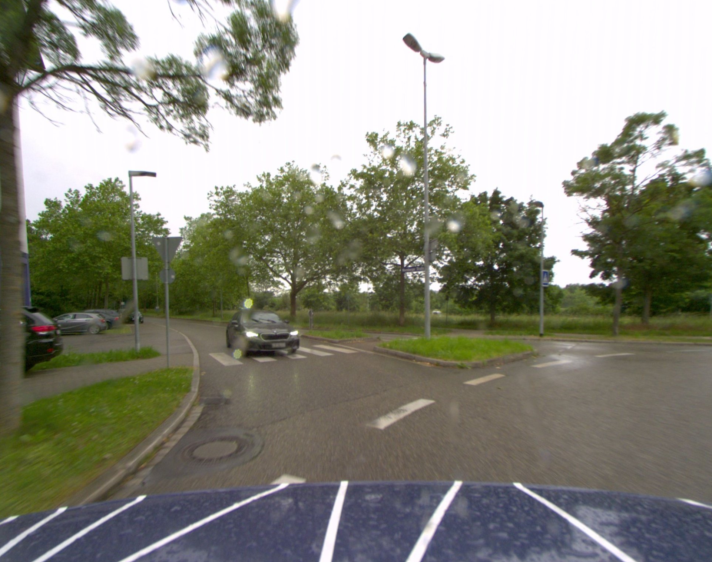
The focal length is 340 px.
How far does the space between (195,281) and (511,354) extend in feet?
156

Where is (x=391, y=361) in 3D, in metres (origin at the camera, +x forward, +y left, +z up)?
(10.03, -1.03, -2.44)

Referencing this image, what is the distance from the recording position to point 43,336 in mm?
7705

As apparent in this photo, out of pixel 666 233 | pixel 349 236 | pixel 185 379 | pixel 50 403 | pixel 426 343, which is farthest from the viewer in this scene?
pixel 349 236

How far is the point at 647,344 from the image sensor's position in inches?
522

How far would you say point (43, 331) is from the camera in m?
7.65

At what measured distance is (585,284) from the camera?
76.1 ft

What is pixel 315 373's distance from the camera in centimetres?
817

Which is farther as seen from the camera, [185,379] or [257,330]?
[257,330]

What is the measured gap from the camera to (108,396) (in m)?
5.74

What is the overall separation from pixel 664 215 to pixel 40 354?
74.4ft

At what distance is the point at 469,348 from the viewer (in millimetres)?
9790

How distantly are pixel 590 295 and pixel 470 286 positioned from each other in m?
8.79

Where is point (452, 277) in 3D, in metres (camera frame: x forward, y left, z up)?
(26.65, -7.40, 0.14)

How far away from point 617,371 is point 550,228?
2055 centimetres

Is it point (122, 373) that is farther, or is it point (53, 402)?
point (122, 373)

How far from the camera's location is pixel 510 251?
22.8m

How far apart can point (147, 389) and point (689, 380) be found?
435 inches

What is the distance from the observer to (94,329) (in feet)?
69.0

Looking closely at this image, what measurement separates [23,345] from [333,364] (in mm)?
7357

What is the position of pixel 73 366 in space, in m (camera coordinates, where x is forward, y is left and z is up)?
(9.19, 8.13, -2.45)

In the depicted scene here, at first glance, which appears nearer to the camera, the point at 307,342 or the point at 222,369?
the point at 222,369

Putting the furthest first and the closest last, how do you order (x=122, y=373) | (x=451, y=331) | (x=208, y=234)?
(x=208, y=234) → (x=451, y=331) → (x=122, y=373)
